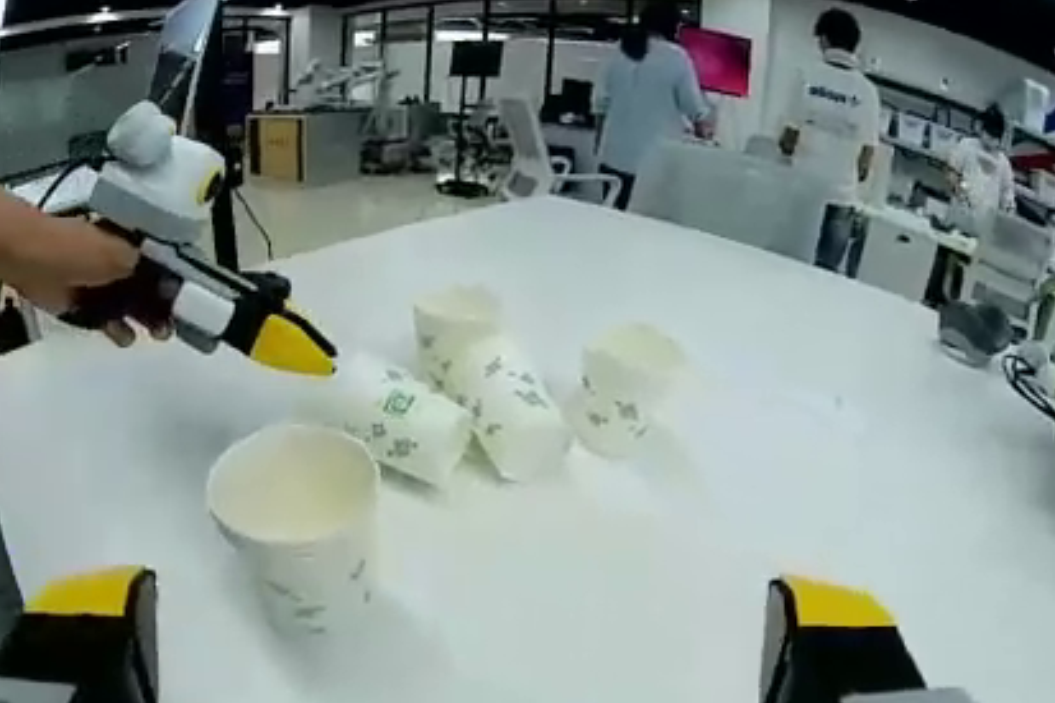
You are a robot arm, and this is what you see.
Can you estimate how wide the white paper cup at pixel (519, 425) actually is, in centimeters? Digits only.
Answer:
5.2
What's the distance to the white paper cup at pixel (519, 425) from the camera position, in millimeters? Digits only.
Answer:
335
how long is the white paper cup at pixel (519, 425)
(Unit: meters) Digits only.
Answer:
0.108
